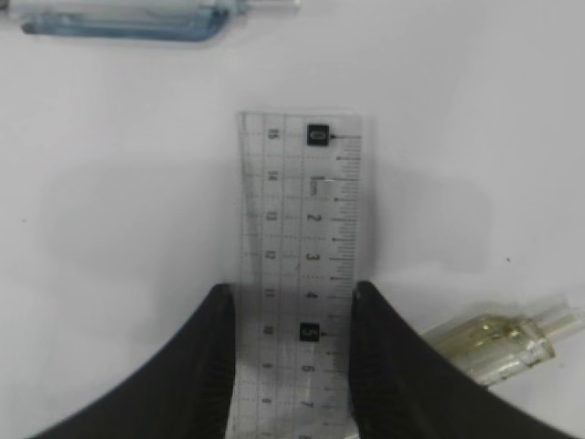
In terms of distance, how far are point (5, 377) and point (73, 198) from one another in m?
0.060

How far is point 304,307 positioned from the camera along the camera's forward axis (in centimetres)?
11.6

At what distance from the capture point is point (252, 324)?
11.9 centimetres

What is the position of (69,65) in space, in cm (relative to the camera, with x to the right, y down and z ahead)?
(-5.2, -3.2, 10.4)

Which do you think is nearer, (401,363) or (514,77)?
(401,363)

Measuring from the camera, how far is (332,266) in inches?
4.48

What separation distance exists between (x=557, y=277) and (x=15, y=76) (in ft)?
0.465

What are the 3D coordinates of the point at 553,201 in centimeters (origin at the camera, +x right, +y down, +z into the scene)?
(6.3, 0.0, 11.1)

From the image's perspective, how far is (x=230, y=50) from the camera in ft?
0.336

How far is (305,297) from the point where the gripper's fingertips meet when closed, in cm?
0.7

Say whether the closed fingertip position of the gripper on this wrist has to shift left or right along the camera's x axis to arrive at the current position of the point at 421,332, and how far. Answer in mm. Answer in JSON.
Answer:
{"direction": "right", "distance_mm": 36}

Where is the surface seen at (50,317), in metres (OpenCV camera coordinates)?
(-0.067, 0.032, 0.124)

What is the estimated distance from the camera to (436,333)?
119mm

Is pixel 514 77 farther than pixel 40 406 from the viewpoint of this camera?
No

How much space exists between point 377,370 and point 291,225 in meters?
0.041

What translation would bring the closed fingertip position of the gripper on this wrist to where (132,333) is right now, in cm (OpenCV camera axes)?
(-4.3, 1.1, 0.3)

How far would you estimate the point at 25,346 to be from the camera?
0.415 feet

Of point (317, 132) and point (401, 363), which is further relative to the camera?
point (317, 132)

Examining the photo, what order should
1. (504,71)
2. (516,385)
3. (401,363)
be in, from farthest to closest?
(516,385) → (504,71) → (401,363)

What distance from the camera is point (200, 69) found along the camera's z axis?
0.104 meters

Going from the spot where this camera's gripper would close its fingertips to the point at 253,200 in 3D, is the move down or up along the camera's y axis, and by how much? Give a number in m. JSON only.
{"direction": "up", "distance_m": 0.026}

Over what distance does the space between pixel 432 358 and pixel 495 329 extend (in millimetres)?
42

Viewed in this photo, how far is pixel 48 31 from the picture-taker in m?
0.098

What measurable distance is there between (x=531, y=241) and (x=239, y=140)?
0.077 metres

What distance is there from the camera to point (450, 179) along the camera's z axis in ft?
0.361

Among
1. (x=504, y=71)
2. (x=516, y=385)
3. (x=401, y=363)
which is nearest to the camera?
(x=401, y=363)

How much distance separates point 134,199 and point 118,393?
5.3cm
